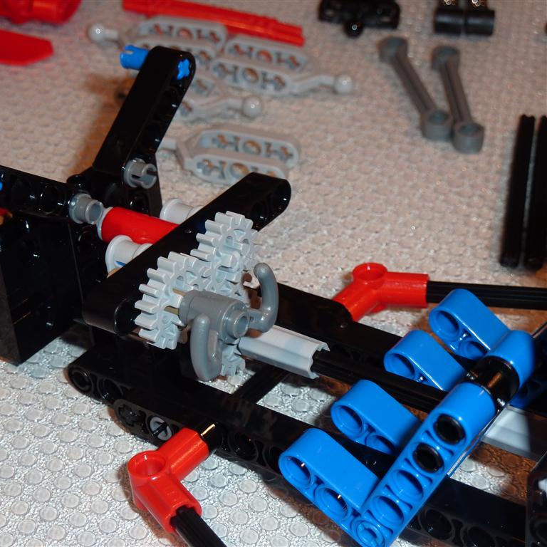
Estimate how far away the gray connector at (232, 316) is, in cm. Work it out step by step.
Edge pixels: (180, 320), (276, 281)
Real size ≈ 1.9 cm
Size in pixels = √((276 - 180)² + (320 - 281)²) = 104 px
Focal length ≈ 1330 px
Depth = focal length × real size / size in pixels = 1330 × 1.9 / 104 = 24.3 cm
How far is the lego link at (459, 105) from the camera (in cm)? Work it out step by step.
Edge pixels: (444, 44), (472, 154)
Real size ≈ 3.0 cm
Size in pixels = √((472 - 444)² + (154 - 44)²) = 114 px
Depth = focal length × real size / size in pixels = 1330 × 3.0 / 114 = 35.0 cm
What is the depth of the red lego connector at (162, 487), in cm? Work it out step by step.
Edge pixels: (172, 436), (172, 533)
Real size ≈ 1.7 cm
Size in pixels = 533 - 436 = 97 px
Depth = focal length × real size / size in pixels = 1330 × 1.7 / 97 = 23.3 cm
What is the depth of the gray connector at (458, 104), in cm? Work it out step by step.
Edge pixels: (443, 44), (472, 153)
Real size ≈ 3.0 cm
Size in pixels = √((472 - 443)² + (153 - 44)²) = 113 px
Depth = focal length × real size / size in pixels = 1330 × 3.0 / 113 = 35.3 cm
